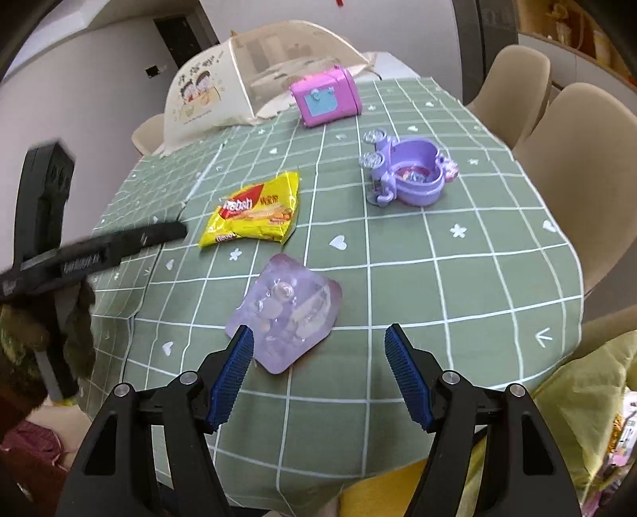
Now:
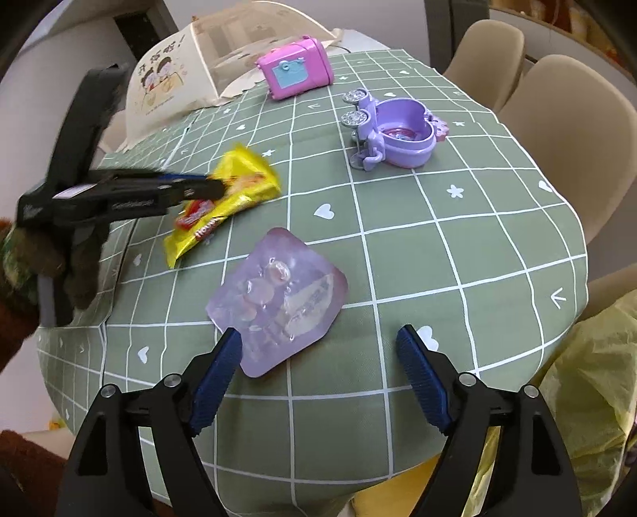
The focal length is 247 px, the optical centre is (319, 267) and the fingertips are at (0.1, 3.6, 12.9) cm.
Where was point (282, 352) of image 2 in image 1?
[291, 354]
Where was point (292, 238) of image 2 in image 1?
[292, 263]
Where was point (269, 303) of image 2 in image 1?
[279, 316]
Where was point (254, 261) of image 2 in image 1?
[263, 284]
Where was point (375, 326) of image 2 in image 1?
[368, 348]
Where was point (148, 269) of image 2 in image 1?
[179, 274]
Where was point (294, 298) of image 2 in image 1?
[299, 309]
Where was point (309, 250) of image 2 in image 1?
[308, 271]
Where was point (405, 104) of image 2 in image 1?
[420, 145]
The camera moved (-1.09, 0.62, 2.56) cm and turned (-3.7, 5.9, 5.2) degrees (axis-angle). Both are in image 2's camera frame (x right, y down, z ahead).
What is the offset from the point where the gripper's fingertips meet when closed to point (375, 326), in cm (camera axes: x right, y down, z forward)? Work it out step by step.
In image 1: (368, 348)
Lens distortion: small
Without the rotation = (368, 348) rotated by (3.7, -5.9, -5.2) degrees = (348, 326)
Shift in x = 348 − 375 = -27 px
Pixels from centre = 348 − 319 = 29 px
Depth = (focal length × move right − pixels from centre × move ahead) / shift = (247 × (-1.09) − 29 × 2.56) / (-27) = (-269.23 − 74.24) / (-27) = -343.47 / (-27) = 12.7 cm
Right of the camera = (x − centre x) × depth / focal length = (375 − 319) × 12.7 / 247 = 2.9 cm
Down from the camera = (y − centre y) × depth / focal length = (326 − 267) × 12.7 / 247 = 3.0 cm
From the fingertips = (right, down, depth) − fingertips = (2.9, 3.0, 12.7) − (0.1, 3.6, 12.9) = (2.8, -0.6, -0.2) cm
Would the fingertips close on that exact spot? maybe
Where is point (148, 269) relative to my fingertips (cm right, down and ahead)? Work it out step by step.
In image 1: (179, 274)
Lens distortion: too large to triangulate
Depth by eye ≈ 19.3 cm
Right of the camera ≈ -16.2 cm
Down from the camera ≈ 0.1 cm
From the fingertips = (right, down, depth) − fingertips = (-16.2, 0.1, 19.3) − (0.1, 3.6, 12.9) = (-16.3, -3.5, 6.4) cm
Would the fingertips close on that exact spot? no
